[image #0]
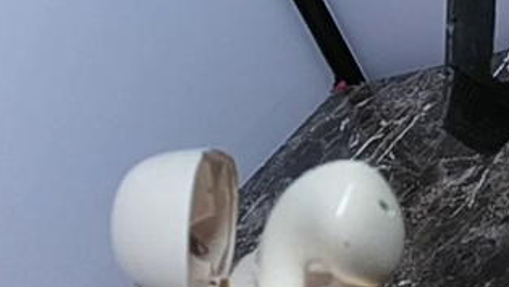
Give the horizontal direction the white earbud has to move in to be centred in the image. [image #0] left
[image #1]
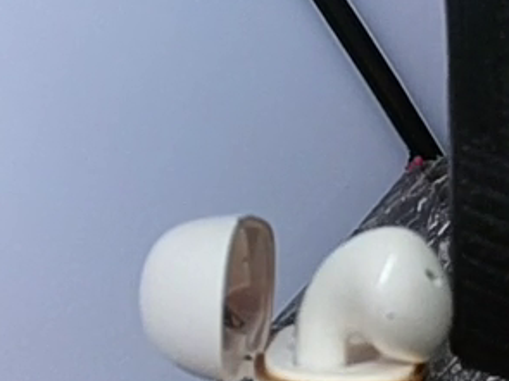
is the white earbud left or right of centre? right
